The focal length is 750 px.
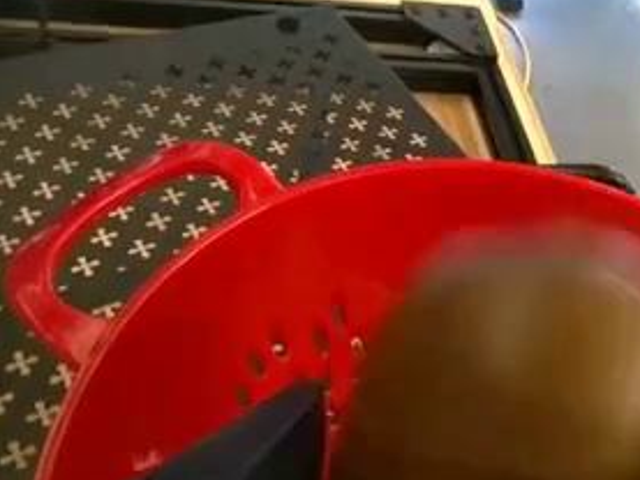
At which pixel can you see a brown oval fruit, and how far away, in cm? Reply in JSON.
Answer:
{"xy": [516, 416], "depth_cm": 7.5}

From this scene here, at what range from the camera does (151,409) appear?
0.13 metres

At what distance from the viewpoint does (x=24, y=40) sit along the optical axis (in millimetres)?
478

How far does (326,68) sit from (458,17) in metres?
0.29

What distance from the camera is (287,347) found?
15.8 cm

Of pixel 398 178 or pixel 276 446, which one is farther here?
pixel 398 178

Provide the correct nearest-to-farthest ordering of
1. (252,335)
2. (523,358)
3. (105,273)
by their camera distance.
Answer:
(523,358), (252,335), (105,273)

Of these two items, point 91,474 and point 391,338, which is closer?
point 391,338

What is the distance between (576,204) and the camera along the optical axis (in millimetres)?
159

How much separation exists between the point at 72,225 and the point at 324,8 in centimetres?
21.5

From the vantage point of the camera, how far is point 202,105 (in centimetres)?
27.4

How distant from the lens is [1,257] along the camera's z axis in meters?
0.22

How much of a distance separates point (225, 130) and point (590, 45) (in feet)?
6.93

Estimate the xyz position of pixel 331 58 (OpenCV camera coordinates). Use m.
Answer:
(0.006, -0.070, 0.300)

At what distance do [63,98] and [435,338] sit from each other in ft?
0.71

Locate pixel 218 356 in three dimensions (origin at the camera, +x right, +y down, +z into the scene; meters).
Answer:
(-0.018, 0.022, 0.145)

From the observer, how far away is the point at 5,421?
190 millimetres

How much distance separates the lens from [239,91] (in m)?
0.28
